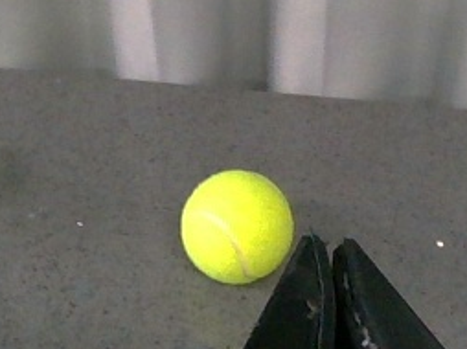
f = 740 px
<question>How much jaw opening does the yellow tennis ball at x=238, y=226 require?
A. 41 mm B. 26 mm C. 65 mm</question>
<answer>C</answer>
